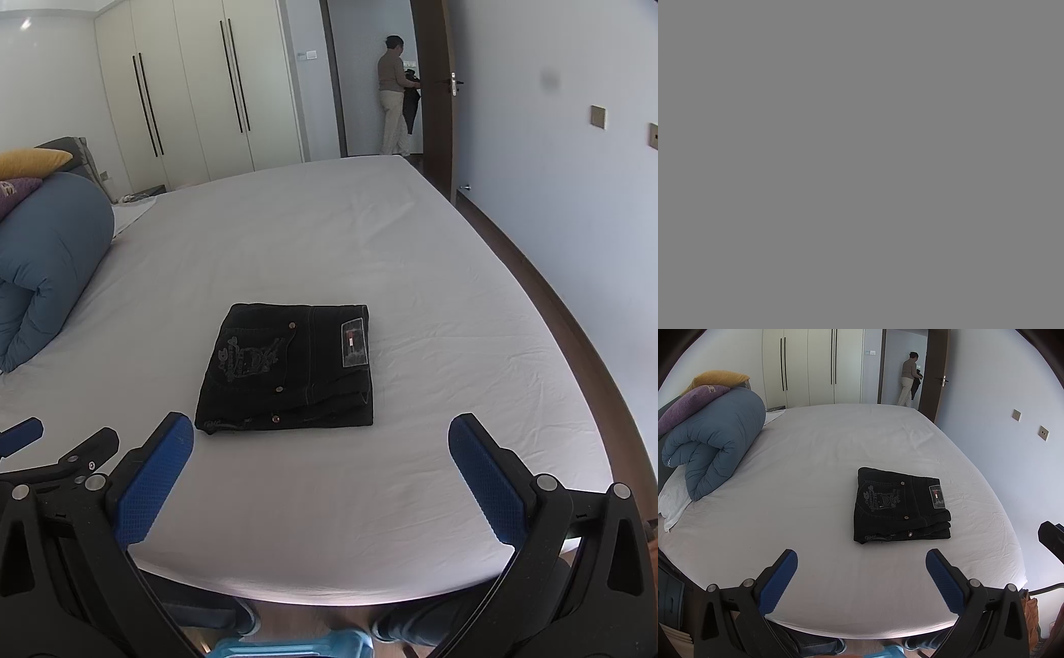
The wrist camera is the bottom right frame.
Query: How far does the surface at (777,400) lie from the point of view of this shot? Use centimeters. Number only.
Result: 204.6
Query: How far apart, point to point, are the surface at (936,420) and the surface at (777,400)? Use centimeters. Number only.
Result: 282.2
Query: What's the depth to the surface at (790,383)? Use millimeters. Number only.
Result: 1860
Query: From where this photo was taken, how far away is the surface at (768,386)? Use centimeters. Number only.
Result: 179.9
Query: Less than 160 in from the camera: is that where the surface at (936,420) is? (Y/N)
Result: Y
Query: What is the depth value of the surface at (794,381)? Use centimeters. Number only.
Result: 185.5
